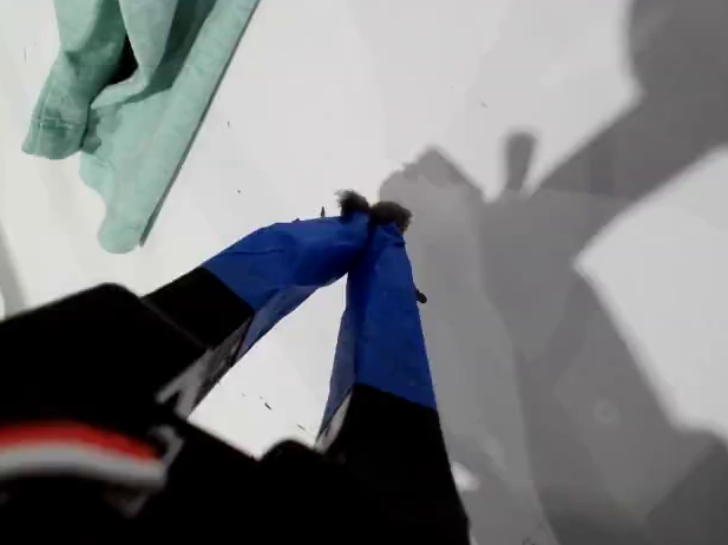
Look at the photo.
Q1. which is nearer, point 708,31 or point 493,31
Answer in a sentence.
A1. Point 708,31 is closest.

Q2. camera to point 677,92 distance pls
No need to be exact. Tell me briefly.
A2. Estimated at 15 centimeters.

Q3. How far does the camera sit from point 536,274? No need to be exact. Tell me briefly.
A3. Depth: 18 centimeters.

